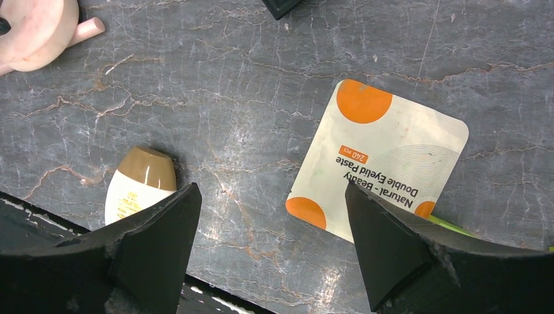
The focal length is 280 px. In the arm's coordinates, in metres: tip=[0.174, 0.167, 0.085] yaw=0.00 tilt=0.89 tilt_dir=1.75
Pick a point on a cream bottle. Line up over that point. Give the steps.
Cream bottle: pixel (143, 183)
Spot straight below the gripper: (294, 177)
Error right in the image ≈ -0.119 m
Error up in the image ≈ -0.005 m
Image right, in the arm's axes = (cos(yaw), sin(yaw)) = (cos(0.00), sin(0.00)) = (1.000, 0.000)
Image up, in the arm's axes = (-sin(yaw), cos(yaw)) = (0.000, 1.000)
Move = error right × image right + error up × image up = -0.119 × (1.000, 0.000) + (-0.005) × (0.000, 1.000) = (-0.119, -0.005) m
New position = tip + move = (0.174, 0.167) + (-0.119, -0.005) = (0.055, 0.162) m
Length of the move = √((-0.119)² + (-0.005)²) = 0.119 m
Lined up before the move (within 0.02 m)? 0.119 ≥ 0.02, so no
